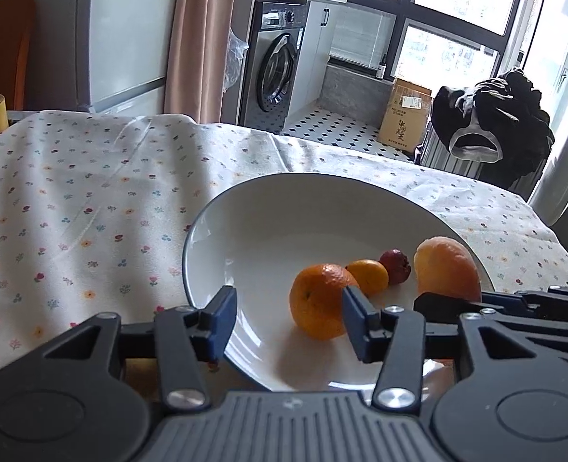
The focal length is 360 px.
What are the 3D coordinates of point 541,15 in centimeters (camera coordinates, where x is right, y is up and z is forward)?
(144.7, 118.0, 134.0)

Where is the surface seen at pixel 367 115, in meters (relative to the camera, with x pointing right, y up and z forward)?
(0.629, 0.870, 2.565)

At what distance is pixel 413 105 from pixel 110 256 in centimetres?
229.5

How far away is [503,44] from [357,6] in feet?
3.724

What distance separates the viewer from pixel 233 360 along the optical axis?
15.1 cm

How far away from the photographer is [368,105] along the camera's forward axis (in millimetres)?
2530

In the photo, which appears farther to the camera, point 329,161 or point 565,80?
point 565,80

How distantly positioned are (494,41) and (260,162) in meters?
2.543

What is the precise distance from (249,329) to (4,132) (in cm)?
36.6

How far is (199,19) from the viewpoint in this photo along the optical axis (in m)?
0.951

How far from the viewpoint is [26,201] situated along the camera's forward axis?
9.50 inches

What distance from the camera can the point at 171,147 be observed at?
0.366m

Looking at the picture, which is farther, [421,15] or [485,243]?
[421,15]

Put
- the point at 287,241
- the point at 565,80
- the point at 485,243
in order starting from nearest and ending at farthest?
the point at 287,241, the point at 485,243, the point at 565,80

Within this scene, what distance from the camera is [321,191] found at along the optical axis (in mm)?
287

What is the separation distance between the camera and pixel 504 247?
1.064ft

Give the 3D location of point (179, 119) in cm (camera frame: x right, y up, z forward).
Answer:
(-12.7, 13.4, 40.8)

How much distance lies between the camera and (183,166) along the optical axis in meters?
0.335

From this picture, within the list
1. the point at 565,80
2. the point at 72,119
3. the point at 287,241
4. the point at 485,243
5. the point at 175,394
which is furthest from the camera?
the point at 565,80

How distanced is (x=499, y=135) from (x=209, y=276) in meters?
1.089

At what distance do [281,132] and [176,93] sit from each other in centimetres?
115.6

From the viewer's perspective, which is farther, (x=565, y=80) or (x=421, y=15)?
(x=421, y=15)

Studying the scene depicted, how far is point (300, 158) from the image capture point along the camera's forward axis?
39.2cm
